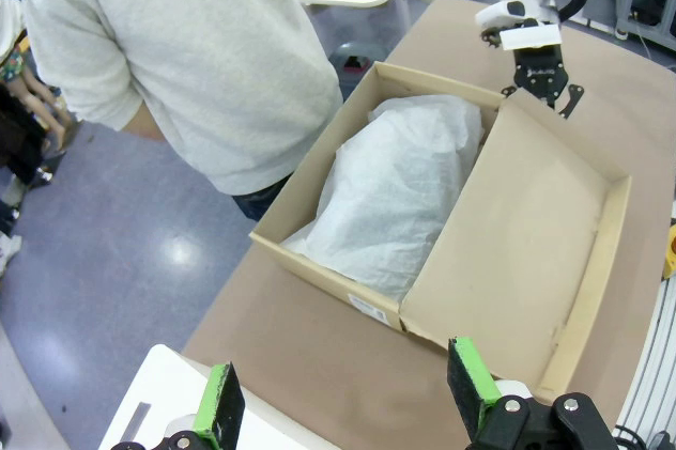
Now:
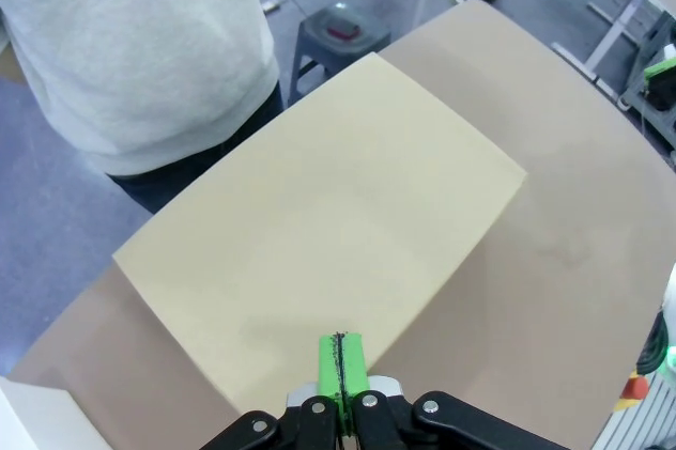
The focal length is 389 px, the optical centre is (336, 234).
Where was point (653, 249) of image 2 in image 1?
[652, 124]
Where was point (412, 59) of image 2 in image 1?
[411, 59]
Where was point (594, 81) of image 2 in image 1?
[587, 25]
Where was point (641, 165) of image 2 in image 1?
[619, 66]
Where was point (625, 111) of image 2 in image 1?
[625, 40]
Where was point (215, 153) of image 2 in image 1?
hidden
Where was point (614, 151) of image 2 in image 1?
[591, 64]
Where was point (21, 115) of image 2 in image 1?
[98, 229]
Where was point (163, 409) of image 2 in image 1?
[308, 355]
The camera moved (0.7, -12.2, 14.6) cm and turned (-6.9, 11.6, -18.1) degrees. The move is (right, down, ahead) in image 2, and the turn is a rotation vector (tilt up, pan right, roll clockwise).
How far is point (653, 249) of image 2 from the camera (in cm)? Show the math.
Same point in image 1: (652, 124)
Lens distortion: too large to triangulate
Depth by eye ≈ 47.8 cm
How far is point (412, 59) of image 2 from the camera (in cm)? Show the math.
Same point in image 1: (411, 59)
Lens distortion: too large to triangulate
Depth by eye ≈ 55.4 cm
